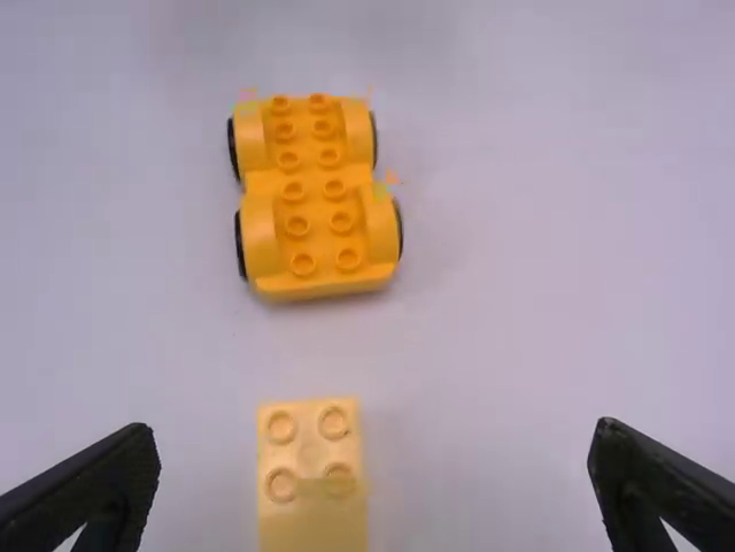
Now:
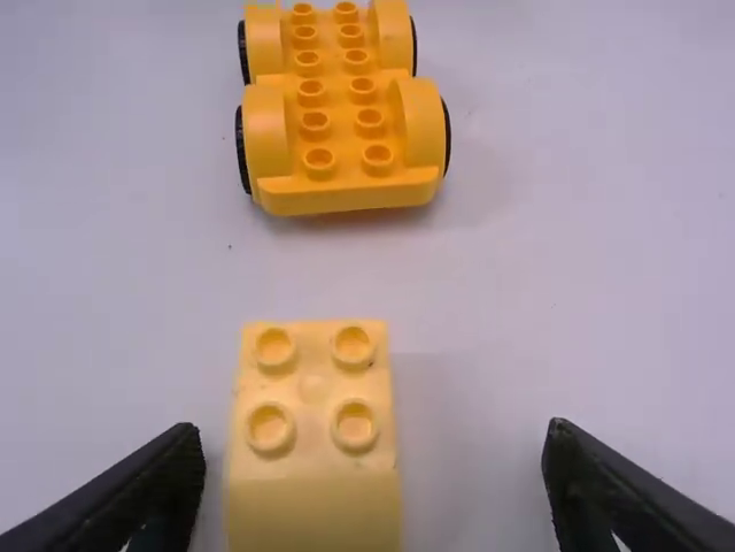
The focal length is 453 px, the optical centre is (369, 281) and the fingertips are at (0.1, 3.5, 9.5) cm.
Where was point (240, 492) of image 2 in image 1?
[263, 525]
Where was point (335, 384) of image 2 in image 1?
[323, 450]
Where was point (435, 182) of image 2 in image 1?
[392, 272]
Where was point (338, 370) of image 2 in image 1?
[324, 439]
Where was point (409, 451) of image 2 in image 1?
[379, 481]
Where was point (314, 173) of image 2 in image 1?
[299, 275]
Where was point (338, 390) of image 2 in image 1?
[325, 454]
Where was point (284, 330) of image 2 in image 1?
[286, 411]
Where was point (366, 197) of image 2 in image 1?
[340, 287]
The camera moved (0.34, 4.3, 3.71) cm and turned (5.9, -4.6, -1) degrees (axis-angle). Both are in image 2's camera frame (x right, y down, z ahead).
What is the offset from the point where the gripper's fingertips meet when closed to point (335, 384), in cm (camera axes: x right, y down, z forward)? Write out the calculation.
Match in image 1: (323, 450)
Lens distortion: small
With the camera's turn undone = (323, 450) rotated by (-5.9, 4.6, 1) degrees = (355, 504)
Disparity in y = 504 − 384 = 120 px
Pixels from centre = 504 − 281 = 223 px
Depth = (focal length × move down − pixels from centre × move ahead) / disparity = (453 × 4.3 − 223 × 3.71) / 120 = (1947.9 − 827.33) / 120 = 1120.57 / 120 = 9.3 cm
Right of the camera = (x − centre x) × depth / focal length = (335 − 369) × 9.3 / 453 = -0.7 cm
Down from the camera = (y − centre y) × depth / focal length = (384 − 281) × 9.3 / 453 = 2.1 cm
Offset = (right, down, depth) − fingertips = (-0.7, 2.1, 9.3) − (0.1, 3.5, 9.5) = (-0.8, -1.4, -0.2) cm
Between the fingers? maybe
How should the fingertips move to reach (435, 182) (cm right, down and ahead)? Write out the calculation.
Match in image 1: (392, 272)
Lens distortion: small
With the camera's turn undone = (392, 272) rotated by (-5.9, 4.6, 1) degrees = (429, 320)
Disparity in y = 320 − 182 = 138 px
Pixels from centre = 320 − 281 = 39 px
Depth = (focal length × move down − pixels from centre × move ahead) / disparity = (453 × 4.3 − 39 × 3.71) / 138 = (1947.9 − 144.69) / 138 = 1803.21 / 138 = 13.1 cm
Right of the camera = (x − centre x) × depth / focal length = (435 − 369) × 13.1 / 453 = 1.9 cm
Down from the camera = (y − centre y) × depth / focal length = (182 − 281) × 13.1 / 453 = -2.9 cm
Offset = (right, down, depth) − fingertips = (1.9, -2.9, 13.1) − (0.1, 3.5, 9.5) = (1.8, -6.4, 3.6) cm
Between the fingers? no
